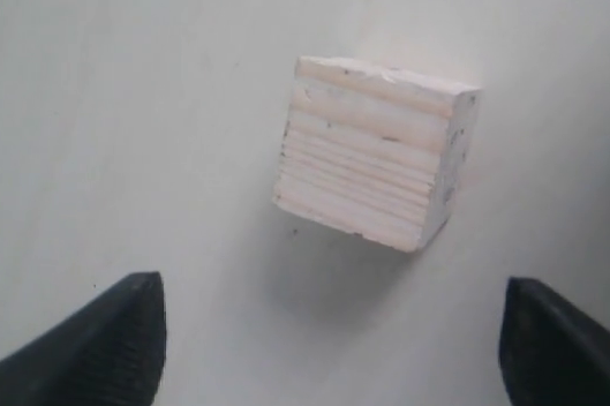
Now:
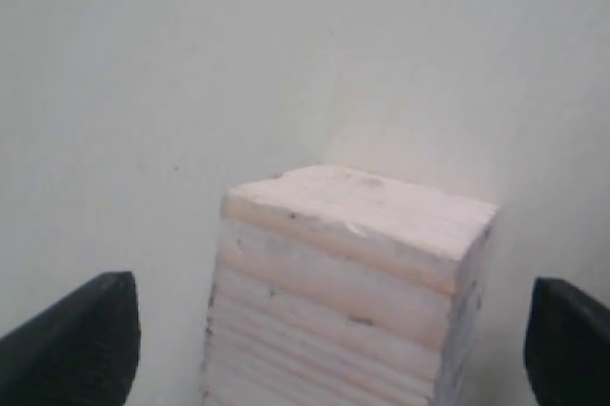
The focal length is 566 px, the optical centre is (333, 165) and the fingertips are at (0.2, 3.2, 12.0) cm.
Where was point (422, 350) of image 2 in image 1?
[428, 154]
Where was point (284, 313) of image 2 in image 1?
[336, 137]
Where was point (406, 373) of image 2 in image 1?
[417, 170]
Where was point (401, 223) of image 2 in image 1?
[417, 80]
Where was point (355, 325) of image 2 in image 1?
[385, 142]
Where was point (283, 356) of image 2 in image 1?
[334, 167]
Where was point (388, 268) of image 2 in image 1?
[409, 103]
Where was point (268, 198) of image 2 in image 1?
[327, 62]
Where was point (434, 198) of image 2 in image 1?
[437, 80]
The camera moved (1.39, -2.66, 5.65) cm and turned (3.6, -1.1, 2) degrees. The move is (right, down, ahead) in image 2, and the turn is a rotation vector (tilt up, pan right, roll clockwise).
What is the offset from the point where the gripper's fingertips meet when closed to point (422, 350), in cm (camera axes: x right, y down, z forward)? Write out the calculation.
Same point in image 1: (428, 154)
Lens distortion: small
With the camera's turn undone = (428, 154) rotated by (-3.6, 1.1, -2) degrees = (439, 186)
Disparity in y = 186 - 350 = -164 px
Pixels from centre = 186 - 165 = 21 px
Depth = (focal length * move down - pixels from centre * move ahead) / disparity = (566 * (-2.66) - 21 * 5.65) / (-164) = (-1505.56 - 118.65) / (-164) = -1624.21 / (-164) = 9.9 cm
Right of the camera = (x - centre x) * depth / focal length = (422 - 333) * 9.9 / 566 = 1.6 cm
Down from the camera = (y - centre y) * depth / focal length = (350 - 165) * 9.9 / 566 = 3.2 cm
Offset = (right, down, depth) - fingertips = (1.6, 3.2, 9.9) - (0.2, 3.2, 12.0) = (1.4, 0.0, -2.1) cm
Is that point where the fingertips would close? yes
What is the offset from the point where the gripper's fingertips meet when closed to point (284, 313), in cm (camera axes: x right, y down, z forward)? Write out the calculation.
Same point in image 1: (336, 137)
Lens distortion: small
With the camera's turn undone = (336, 137) rotated by (-3.6, 1.1, -2) degrees = (347, 172)
Disparity in y = 172 - 313 = -141 px
Pixels from centre = 172 - 165 = 7 px
Depth = (focal length * move down - pixels from centre * move ahead) / disparity = (566 * (-2.66) - 7 * 5.65) / (-141) = (-1505.56 - 39.55) / (-141) = -1545.11 / (-141) = 11.0 cm
Right of the camera = (x - centre x) * depth / focal length = (284 - 333) * 11.0 / 566 = -1.0 cm
Down from the camera = (y - centre y) * depth / focal length = (313 - 165) * 11.0 / 566 = 2.9 cm
Offset = (right, down, depth) - fingertips = (-1.0, 2.9, 11.0) - (0.2, 3.2, 12.0) = (-1.2, -0.3, -1.0) cm
Is that point where the fingertips would close? yes
